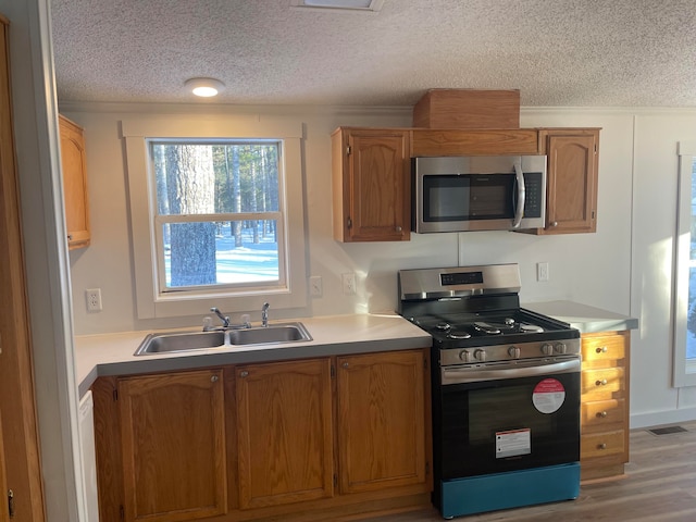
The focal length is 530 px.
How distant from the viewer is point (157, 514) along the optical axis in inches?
93.2

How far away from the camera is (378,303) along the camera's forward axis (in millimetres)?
3148

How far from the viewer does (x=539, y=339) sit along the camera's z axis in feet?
8.45

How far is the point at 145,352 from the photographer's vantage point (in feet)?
8.06

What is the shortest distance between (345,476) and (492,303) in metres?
1.35

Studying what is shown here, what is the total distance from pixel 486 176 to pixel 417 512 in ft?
5.77

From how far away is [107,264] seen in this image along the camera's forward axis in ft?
9.23

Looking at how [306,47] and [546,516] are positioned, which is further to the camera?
[546,516]

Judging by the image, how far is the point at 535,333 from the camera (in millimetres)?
2578

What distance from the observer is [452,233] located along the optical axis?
10.6ft

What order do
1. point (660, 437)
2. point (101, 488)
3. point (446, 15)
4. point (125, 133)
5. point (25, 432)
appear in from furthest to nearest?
point (660, 437), point (125, 133), point (101, 488), point (446, 15), point (25, 432)

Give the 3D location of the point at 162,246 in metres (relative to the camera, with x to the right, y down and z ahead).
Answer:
(-1.02, -0.08, 2.92)

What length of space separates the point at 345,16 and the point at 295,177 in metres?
1.32

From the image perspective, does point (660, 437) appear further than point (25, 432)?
Yes

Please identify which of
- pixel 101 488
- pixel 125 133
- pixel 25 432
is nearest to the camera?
pixel 25 432

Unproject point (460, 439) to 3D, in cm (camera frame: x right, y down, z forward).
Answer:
(54, 86, 254)

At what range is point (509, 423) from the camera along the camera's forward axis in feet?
8.45

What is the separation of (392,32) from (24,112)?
1.20m

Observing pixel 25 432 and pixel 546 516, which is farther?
pixel 546 516

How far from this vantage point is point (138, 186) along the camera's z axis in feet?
9.19

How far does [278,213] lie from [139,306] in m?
0.91

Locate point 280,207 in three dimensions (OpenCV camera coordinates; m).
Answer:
(-0.39, -0.31, 3.05)

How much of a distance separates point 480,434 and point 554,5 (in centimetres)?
187
